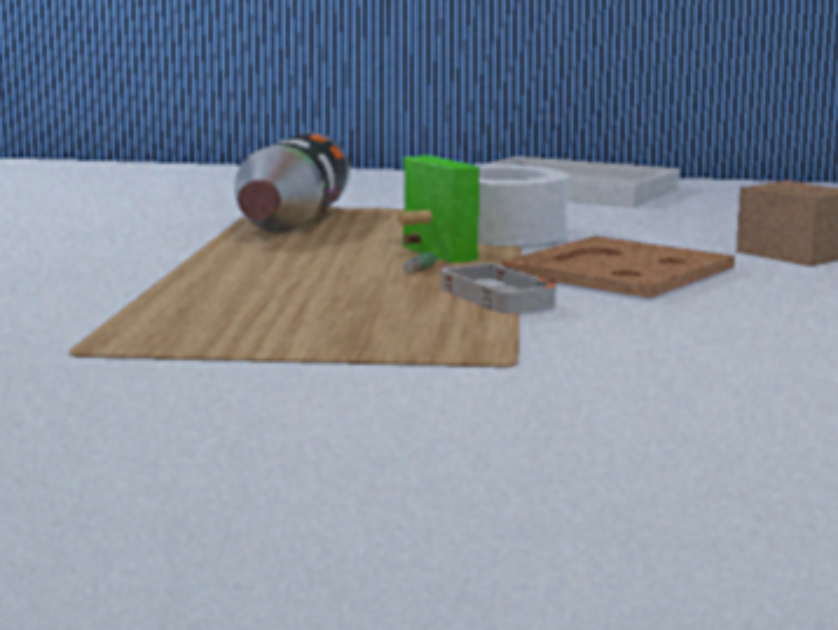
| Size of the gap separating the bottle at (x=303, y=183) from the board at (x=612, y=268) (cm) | 19 cm |
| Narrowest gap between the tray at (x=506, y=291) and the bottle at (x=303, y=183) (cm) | 19 cm |
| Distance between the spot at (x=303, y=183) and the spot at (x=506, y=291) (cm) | 28 cm |
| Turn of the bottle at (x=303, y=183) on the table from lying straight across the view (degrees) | 80° |
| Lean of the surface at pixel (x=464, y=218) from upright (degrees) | 0° |
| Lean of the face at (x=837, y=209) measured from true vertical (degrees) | 1° |
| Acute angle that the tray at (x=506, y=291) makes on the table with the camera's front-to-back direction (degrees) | 29° |
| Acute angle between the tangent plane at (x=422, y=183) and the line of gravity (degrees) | 0° |
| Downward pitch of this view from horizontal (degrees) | 14° |
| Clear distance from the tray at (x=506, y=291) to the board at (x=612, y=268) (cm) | 3 cm |
